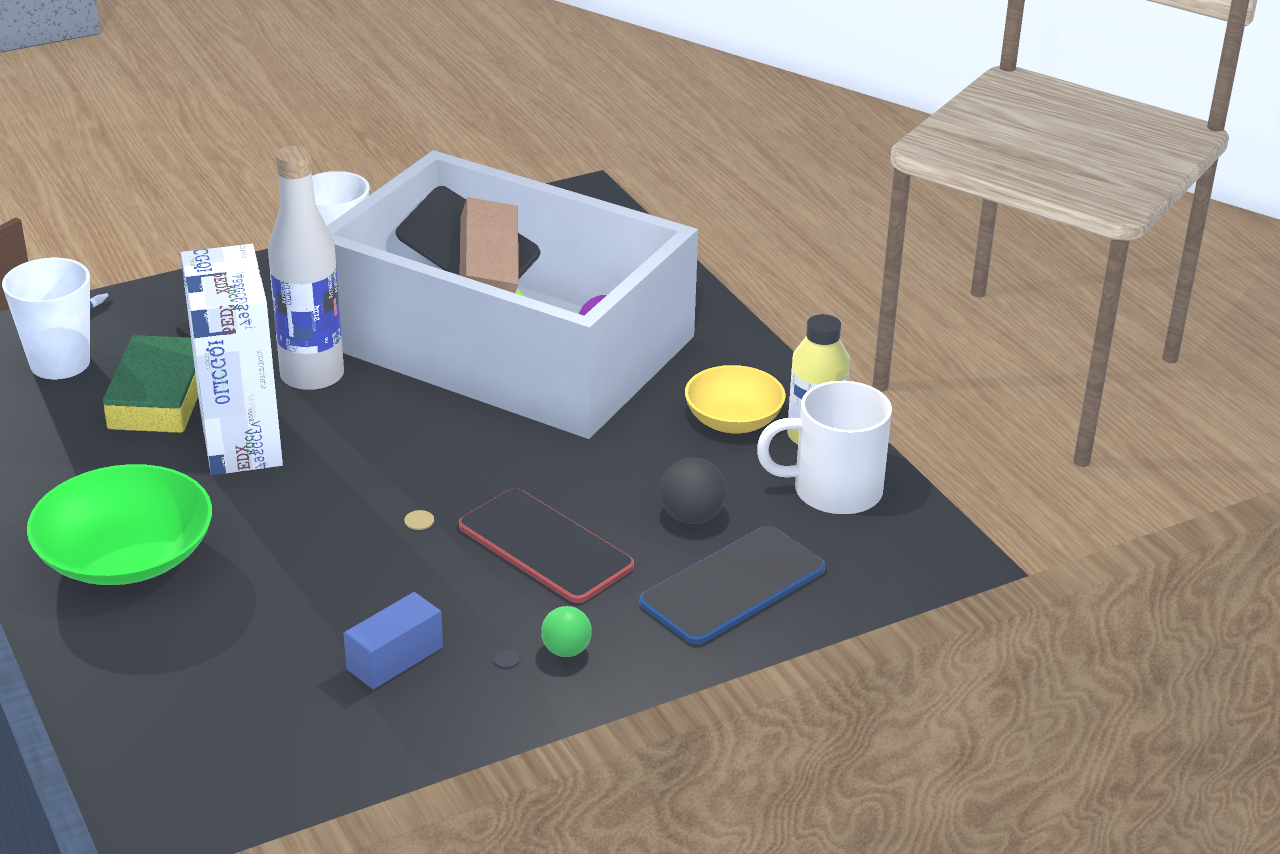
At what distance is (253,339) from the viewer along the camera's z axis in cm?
178.2

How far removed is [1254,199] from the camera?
164.83 inches

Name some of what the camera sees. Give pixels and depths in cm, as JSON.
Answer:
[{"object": "ball", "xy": [566, 631], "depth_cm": 164.0}]

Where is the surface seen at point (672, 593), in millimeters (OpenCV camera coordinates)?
(27, 136, 1718)

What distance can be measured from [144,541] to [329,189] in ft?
1.657

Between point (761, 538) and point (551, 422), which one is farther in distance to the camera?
point (551, 422)

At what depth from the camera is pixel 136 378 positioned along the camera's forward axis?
1912mm

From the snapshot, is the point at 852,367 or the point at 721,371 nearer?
the point at 721,371

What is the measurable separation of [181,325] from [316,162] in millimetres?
2318

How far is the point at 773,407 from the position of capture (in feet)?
6.328

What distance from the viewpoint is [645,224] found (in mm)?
1990

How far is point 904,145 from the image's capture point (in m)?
3.419

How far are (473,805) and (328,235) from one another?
109.1cm

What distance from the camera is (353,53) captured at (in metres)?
4.713

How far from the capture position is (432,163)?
2077mm

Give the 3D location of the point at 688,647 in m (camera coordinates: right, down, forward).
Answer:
(0.039, 0.176, 1.677)

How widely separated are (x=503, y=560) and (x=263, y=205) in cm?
252.6
